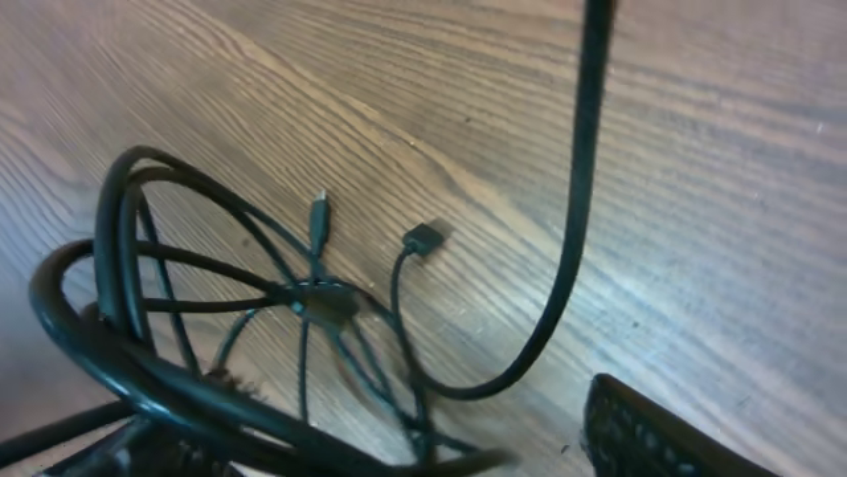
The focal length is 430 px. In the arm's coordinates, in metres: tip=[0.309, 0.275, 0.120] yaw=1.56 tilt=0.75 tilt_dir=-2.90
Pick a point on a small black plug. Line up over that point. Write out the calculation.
Small black plug: at (421, 239)
Going straight down, the gripper lands at: (478, 377)
Gap right in the image ≈ -0.030 m
Gap up in the image ≈ 0.073 m
Image right, in the arm's axes = (cos(yaw), sin(yaw)) = (cos(1.56), sin(1.56)) = (0.011, 1.000)
Image up, in the arm's axes = (-sin(yaw), cos(yaw)) = (-1.000, 0.011)
Move = gap right × image right + gap up × image up = -0.030 × (0.011, 1.000) + 0.073 × (-1.000, 0.011) = (-0.073, -0.029) m
Target = tip + move = (0.309, 0.275) + (-0.073, -0.029) = (0.236, 0.246) m
Length of the move = √((-0.073)² + (-0.029)²) = 0.079 m
Lined up before the move (within 0.02 m)? 0.079 ≥ 0.02, so no
